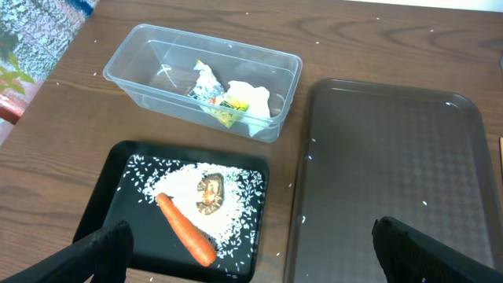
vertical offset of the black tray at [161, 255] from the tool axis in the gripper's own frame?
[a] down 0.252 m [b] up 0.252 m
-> a
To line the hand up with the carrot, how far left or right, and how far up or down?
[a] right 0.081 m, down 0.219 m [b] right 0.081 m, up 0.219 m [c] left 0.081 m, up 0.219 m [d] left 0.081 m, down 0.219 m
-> d
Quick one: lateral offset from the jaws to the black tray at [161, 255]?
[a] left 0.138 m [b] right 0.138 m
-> a
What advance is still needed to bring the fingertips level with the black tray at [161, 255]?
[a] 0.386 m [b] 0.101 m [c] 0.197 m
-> c
